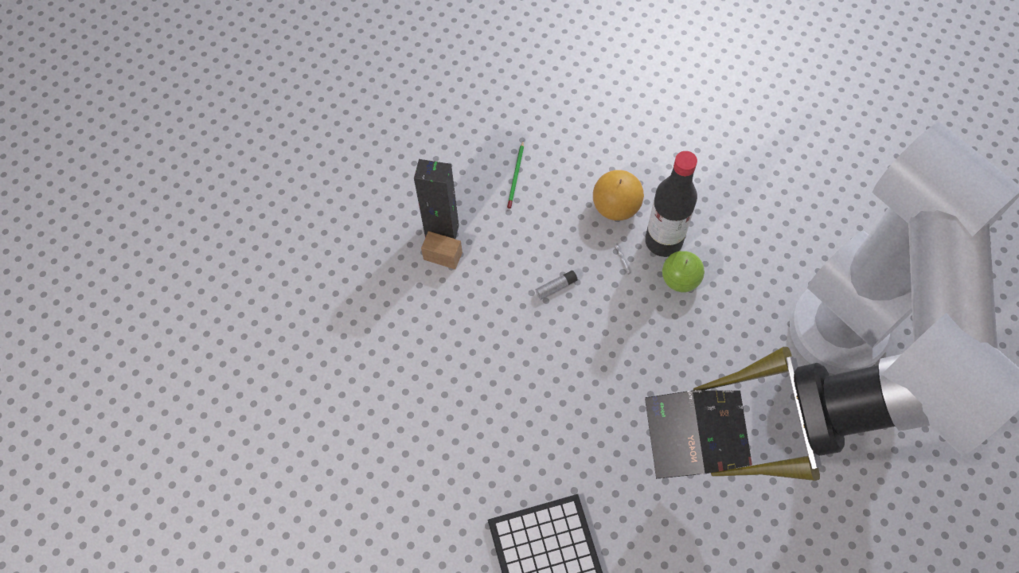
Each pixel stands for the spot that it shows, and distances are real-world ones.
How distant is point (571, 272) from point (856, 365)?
1.424 feet

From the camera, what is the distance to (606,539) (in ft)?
4.398

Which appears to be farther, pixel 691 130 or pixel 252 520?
pixel 691 130

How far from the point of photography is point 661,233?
4.799 feet

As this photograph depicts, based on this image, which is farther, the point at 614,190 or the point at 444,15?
the point at 444,15

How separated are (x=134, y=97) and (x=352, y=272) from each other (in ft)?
1.697

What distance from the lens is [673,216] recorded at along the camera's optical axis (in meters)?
1.410

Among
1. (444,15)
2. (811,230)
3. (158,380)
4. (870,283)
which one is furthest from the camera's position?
(444,15)

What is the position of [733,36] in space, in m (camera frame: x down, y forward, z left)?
(-0.436, 1.705, -0.390)

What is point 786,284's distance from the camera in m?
1.501

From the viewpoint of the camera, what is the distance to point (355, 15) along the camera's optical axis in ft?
5.694

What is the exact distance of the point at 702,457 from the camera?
1130mm

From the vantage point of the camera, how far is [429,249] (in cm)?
148.7

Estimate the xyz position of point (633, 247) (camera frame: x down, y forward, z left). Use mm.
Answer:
(-60, 1531, -194)

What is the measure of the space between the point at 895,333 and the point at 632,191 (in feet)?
1.462

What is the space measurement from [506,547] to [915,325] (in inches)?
23.60

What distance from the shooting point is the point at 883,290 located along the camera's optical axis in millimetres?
1252

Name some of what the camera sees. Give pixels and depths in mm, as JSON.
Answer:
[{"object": "pencil", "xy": [515, 176], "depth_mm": 1582}, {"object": "block", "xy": [442, 250], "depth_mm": 1487}]
